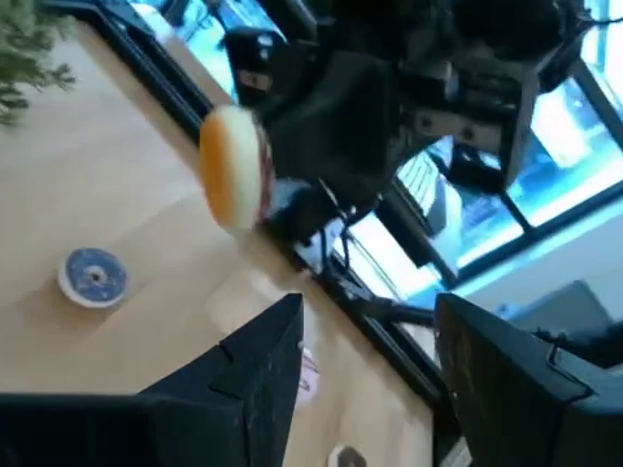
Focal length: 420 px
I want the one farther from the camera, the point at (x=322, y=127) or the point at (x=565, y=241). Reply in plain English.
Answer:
The point at (x=565, y=241), I'd say.
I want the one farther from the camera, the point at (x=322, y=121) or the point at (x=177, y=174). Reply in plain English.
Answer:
The point at (x=177, y=174), I'd say.
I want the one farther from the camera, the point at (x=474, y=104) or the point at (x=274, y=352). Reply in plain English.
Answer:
The point at (x=474, y=104), I'd say.
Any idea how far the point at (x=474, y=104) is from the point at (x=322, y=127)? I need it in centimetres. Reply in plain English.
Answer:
Looks like 6.5 centimetres.
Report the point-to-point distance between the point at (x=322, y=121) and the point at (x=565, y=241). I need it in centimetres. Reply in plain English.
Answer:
Approximately 305.8 centimetres.
